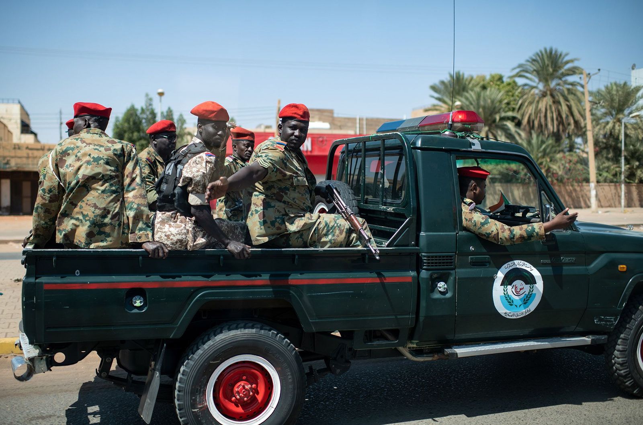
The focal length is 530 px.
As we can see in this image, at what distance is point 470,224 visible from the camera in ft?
12.6

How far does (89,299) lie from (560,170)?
34.3 m

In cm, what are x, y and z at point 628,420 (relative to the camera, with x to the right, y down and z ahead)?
(227, 154, 394)

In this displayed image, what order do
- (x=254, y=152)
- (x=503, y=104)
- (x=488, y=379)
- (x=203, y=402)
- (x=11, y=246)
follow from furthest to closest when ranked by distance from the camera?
(x=503, y=104), (x=11, y=246), (x=488, y=379), (x=254, y=152), (x=203, y=402)

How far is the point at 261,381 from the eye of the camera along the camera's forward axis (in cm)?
344

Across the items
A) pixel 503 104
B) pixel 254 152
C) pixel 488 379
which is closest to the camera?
pixel 254 152

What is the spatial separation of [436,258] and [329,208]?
1368 mm

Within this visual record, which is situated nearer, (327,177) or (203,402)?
(203,402)

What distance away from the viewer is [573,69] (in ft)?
108

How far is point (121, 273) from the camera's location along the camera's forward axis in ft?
10.3

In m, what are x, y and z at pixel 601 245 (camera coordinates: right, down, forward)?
(2.21, 0.26, 4.21)

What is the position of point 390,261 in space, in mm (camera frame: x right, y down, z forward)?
(471, 337, 3662)

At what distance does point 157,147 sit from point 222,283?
220cm

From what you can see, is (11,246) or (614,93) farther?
(614,93)

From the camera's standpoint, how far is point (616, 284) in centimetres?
423

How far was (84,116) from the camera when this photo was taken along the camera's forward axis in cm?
360

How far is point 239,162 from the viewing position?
582cm

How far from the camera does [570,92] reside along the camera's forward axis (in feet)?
111

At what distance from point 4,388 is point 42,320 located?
2005 mm

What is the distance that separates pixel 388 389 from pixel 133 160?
9.17 feet

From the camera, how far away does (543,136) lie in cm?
3384

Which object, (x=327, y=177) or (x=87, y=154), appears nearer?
(x=87, y=154)

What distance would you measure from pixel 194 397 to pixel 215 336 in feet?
1.27
